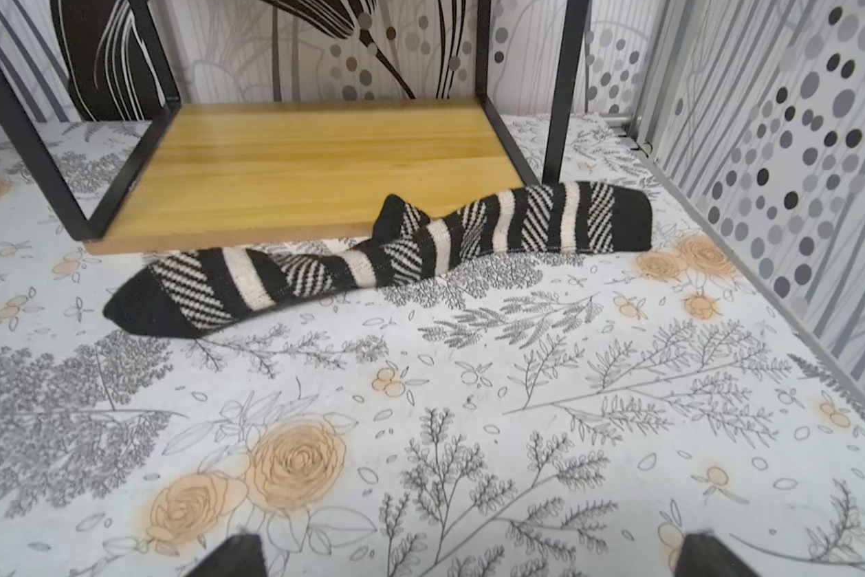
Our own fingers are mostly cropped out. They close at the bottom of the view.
Input: Would the striped sock at (195, 291) remain out ahead of the end effector after it moves 6.6 cm forward? (Y/N)
Output: Y.
Input: You're trying to reach the striped sock at (195, 291). Move left or right?
Output: Left.
